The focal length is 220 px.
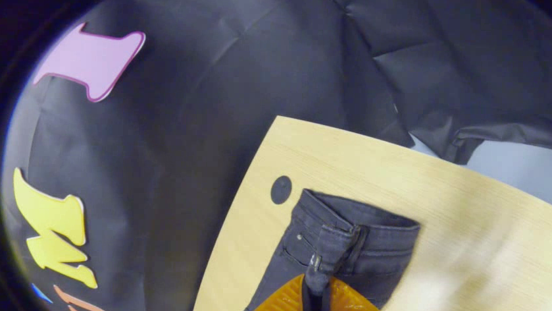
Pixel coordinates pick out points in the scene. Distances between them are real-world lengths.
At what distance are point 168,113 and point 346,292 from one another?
438 mm

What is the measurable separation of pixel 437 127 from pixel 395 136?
0.193 m

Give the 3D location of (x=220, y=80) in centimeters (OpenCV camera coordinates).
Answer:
(-12.2, -18.0, 41.2)

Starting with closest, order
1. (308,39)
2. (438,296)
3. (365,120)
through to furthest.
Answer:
(438,296), (308,39), (365,120)

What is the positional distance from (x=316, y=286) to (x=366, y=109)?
64.6cm

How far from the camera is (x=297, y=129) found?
424 mm

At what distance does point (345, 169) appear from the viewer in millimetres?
305

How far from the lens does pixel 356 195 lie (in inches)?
10.72

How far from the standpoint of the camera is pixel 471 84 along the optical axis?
1.458 feet

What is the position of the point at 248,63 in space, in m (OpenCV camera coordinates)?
(-0.068, -0.228, 0.420)

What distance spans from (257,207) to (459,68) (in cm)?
75.8

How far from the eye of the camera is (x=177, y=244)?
48.5 cm

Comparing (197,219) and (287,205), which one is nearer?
(287,205)

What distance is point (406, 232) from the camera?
17.6cm

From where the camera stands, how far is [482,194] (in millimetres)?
141

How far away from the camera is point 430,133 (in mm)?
690

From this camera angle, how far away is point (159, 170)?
0.414 m

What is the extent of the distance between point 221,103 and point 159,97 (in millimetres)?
137

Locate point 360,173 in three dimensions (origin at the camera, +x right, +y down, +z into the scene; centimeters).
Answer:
(12.0, 2.7, 28.2)

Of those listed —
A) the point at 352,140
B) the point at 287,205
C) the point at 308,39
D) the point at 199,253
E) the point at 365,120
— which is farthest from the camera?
the point at 365,120

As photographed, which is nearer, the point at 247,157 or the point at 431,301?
the point at 431,301

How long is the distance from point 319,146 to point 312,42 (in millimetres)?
311
